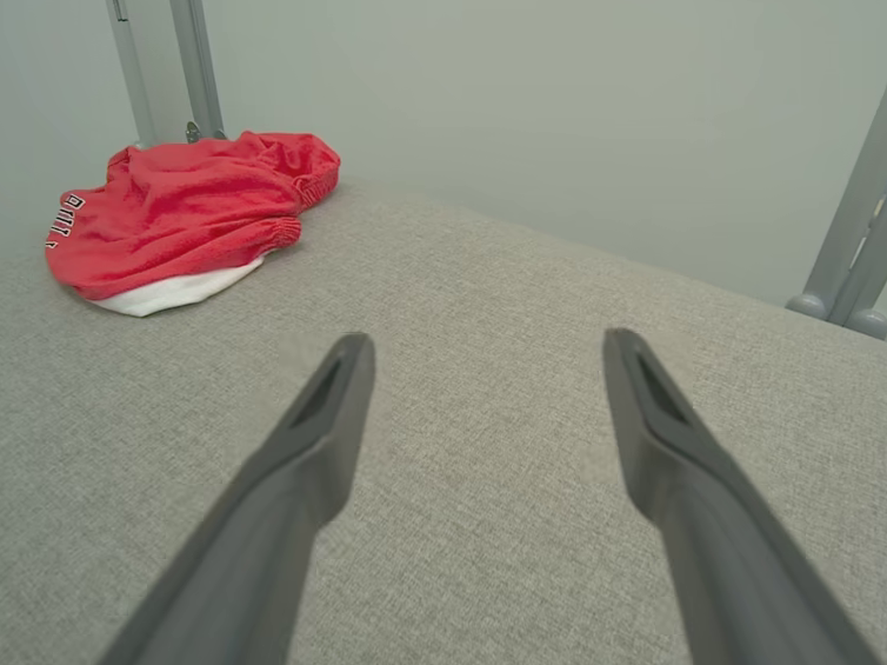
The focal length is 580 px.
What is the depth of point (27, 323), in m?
0.327
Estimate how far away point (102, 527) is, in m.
0.222
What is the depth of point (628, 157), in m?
0.682
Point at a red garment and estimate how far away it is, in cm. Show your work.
Position in the image: (198, 206)
Edge pixels: (46, 239), (337, 170)
Span in the image = sqrt((337 - 46)**2 + (239 - 170)**2) = 299 px
Physical span ~ 21.7 cm
Depth = focal length * physical span / span in the image = 580 * 21.7 / 299 = 42.1 cm
